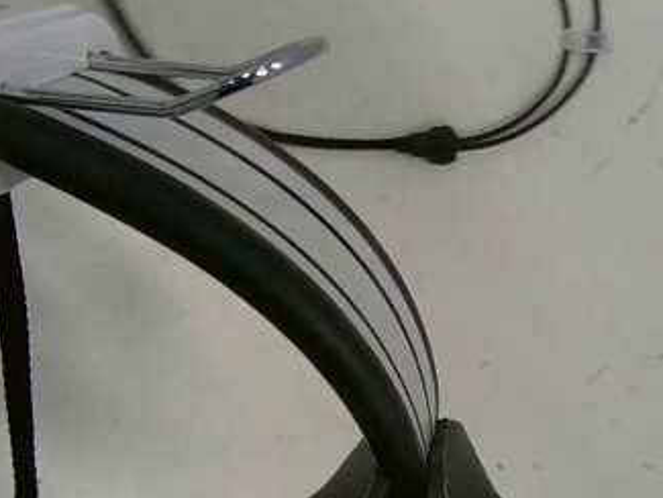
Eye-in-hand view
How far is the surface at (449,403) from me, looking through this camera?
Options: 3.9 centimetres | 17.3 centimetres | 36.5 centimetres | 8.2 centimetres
36.5 centimetres
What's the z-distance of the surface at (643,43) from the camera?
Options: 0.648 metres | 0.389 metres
0.389 metres
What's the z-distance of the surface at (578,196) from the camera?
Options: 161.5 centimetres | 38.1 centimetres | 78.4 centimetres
38.1 centimetres
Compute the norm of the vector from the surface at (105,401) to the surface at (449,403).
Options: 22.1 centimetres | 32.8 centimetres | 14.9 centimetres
14.9 centimetres
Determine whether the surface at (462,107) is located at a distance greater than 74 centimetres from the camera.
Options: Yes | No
No
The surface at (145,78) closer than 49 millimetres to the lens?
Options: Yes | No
No
